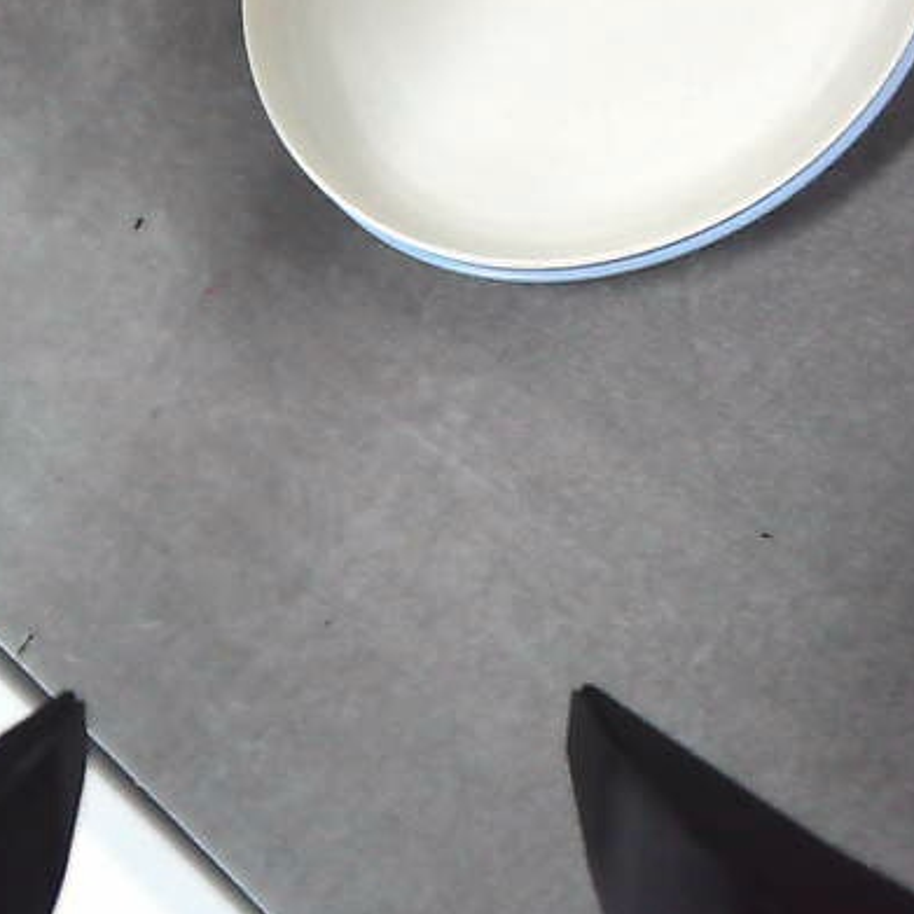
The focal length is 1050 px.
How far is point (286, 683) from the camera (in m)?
0.33
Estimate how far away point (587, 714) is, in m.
0.12
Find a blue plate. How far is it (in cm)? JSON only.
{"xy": [868, 120], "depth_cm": 27.4}
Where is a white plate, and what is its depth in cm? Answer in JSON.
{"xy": [585, 66], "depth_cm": 32.9}
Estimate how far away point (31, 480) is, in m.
0.39
